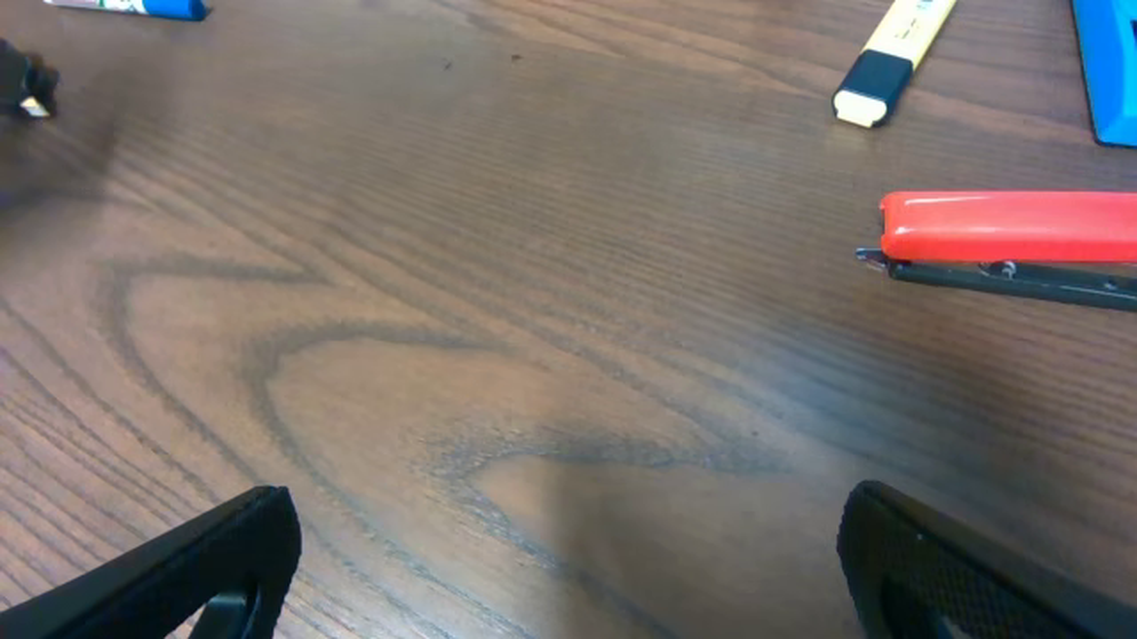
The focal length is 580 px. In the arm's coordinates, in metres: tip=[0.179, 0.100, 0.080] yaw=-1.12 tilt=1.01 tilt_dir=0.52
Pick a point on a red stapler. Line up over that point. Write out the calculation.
Red stapler: pixel (1013, 231)
Where the gripper would land: (600, 600)
Error right in the picture ≈ 0.139 m
Error up in the picture ≈ 0.102 m
Picture right, in the arm's axes = (cos(yaw), sin(yaw)) = (cos(-1.12), sin(-1.12)) = (0.436, -0.900)
Picture up, in the arm's axes = (-sin(yaw), cos(yaw)) = (0.900, 0.436)
Move = error right × picture right + error up × picture up = 0.139 × (0.436, -0.900) + 0.102 × (0.900, 0.436) = (0.152, -0.081) m
Goal = tip + move = (0.179, 0.100) + (0.152, -0.081) = (0.331, 0.019) m
Distance to move = √(0.152² + (-0.081)²) = 0.172 m
Lined up before the move (within 0.02 m)? 0.172 ≥ 0.02, so no
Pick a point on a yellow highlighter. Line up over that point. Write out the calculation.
Yellow highlighter: pixel (871, 89)
Where the gripper would land: (600, 600)
Error right in the picture ≈ 0.126 m
Error up in the picture ≈ 0.197 m
Picture right, in the arm's axes = (cos(yaw), sin(yaw)) = (cos(-1.12), sin(-1.12)) = (0.436, -0.900)
Picture up, in the arm's axes = (-sin(yaw), cos(yaw)) = (0.900, 0.436)
Move = error right × picture right + error up × picture up = 0.126 × (0.436, -0.900) + 0.197 × (0.900, 0.436) = (0.232, -0.028) m
Goal = tip + move = (0.179, 0.100) + (0.232, -0.028) = (0.411, 0.072) m
Distance to move = √(0.232² + (-0.028)²) = 0.234 m
Lined up before the move (within 0.02 m)? 0.234 ≥ 0.02, so no
